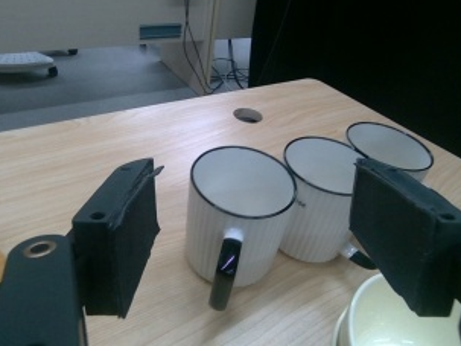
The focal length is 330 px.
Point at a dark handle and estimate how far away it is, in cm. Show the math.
Pixel: (232, 246)
Opposite edges: (217, 310), (233, 238)
Size in pixels = sqrt((233 - 217)**2 + (310 - 238)**2) = 74 px
Real size ~ 5.4 cm
Distance = focal length * real size / size in pixels = 330 * 5.4 / 74 = 24.1 cm
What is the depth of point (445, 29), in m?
1.100
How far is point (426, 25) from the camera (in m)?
1.148
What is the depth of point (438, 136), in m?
1.193
